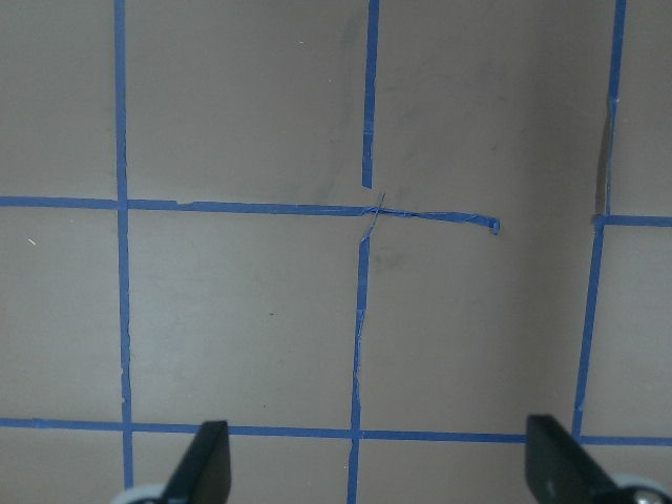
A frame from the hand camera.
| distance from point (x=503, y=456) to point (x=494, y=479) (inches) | 1 |
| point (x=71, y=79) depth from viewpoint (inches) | 19 |
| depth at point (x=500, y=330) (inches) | 20 |
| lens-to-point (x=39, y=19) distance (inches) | 18 |
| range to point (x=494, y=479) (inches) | 21 |
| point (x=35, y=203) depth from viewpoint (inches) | 19 |
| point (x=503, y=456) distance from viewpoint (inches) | 21 |
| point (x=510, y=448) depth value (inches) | 21 |
